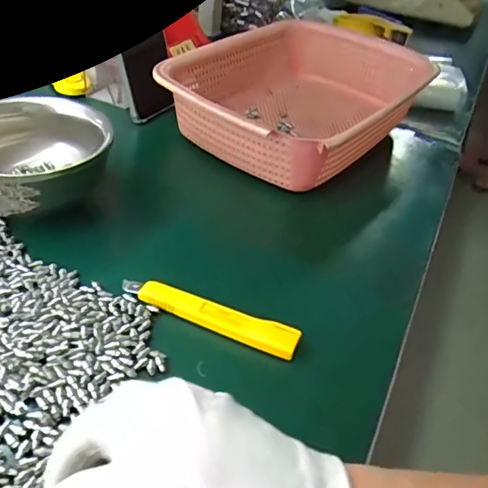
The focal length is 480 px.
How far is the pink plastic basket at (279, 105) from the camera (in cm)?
54.0
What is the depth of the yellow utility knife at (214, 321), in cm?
32.6
